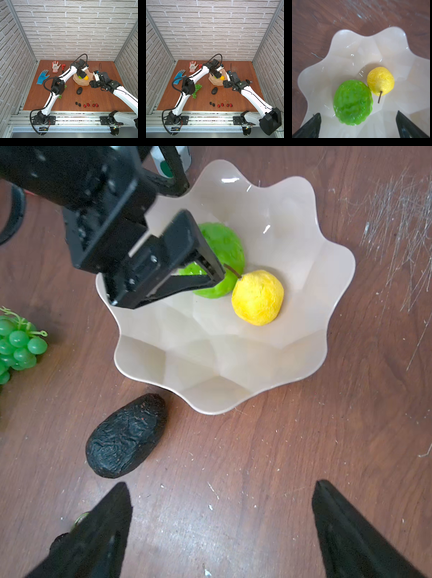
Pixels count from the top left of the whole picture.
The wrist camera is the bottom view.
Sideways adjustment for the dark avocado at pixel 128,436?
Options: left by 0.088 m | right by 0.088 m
left by 0.088 m
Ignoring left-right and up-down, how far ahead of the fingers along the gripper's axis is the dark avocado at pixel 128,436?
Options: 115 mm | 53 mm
115 mm
